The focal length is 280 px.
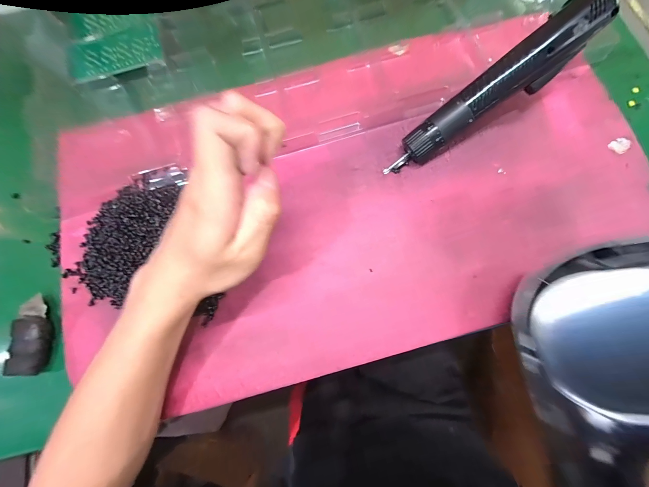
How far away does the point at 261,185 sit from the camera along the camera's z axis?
0.525 ft

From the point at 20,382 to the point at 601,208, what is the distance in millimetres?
646

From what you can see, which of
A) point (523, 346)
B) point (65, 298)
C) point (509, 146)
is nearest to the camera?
point (523, 346)

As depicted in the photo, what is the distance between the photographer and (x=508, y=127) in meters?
0.304

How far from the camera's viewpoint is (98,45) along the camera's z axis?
336 millimetres

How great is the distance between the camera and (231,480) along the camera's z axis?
90.3 centimetres

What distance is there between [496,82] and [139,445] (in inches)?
17.03

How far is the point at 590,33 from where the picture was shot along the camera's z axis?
0.780ft

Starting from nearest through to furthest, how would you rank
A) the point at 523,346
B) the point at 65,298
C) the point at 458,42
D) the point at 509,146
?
the point at 523,346, the point at 65,298, the point at 509,146, the point at 458,42

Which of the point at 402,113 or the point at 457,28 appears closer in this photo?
the point at 402,113

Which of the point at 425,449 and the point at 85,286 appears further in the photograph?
the point at 425,449

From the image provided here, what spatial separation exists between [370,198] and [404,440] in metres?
0.324

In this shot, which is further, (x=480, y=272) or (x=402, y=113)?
(x=402, y=113)

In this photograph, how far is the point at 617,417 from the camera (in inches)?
8.16

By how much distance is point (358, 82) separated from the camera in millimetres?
333

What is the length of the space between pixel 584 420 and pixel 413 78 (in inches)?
14.15

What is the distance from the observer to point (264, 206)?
0.505ft

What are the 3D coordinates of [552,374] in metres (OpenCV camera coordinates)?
(0.190, 0.109, 0.230)

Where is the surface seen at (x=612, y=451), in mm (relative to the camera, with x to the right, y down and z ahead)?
(210, 152, 201)

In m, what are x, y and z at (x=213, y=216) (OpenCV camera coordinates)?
(-0.059, -0.014, 0.146)

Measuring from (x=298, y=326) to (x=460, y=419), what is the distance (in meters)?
0.281

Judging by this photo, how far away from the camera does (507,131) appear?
30.3cm

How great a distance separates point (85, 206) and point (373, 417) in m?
0.437
